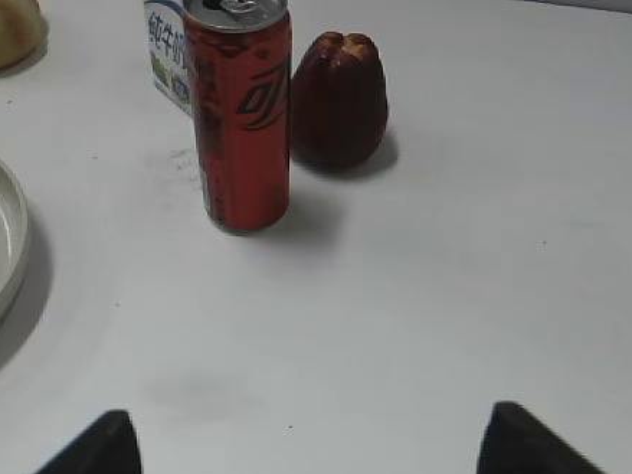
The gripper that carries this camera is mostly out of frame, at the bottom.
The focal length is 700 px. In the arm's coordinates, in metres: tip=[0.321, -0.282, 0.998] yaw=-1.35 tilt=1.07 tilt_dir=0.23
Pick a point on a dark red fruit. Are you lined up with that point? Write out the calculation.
Dark red fruit: pixel (339, 98)
Where the gripper would land if it went straight down: below the picture
Error right in the picture: about 0.021 m
Error up in the picture: about 0.322 m
Picture right, in the arm's axes = (cos(yaw), sin(yaw)) = (cos(-1.35), sin(-1.35)) = (0.219, -0.976)
Picture up, in the arm's axes = (-sin(yaw), cos(yaw)) = (0.976, 0.219)
Move = error right * picture right + error up * picture up = 0.021 * (0.219, -0.976) + 0.322 * (0.976, 0.219) = (0.319, 0.050) m
New position = tip + move = (0.321, -0.282) + (0.319, 0.050) = (0.640, -0.232) m
Length of the move = sqrt(0.319^2 + 0.050^2) = 0.323 m
Lined up (within 0.02 m)? 0.323 >= 0.02, so no
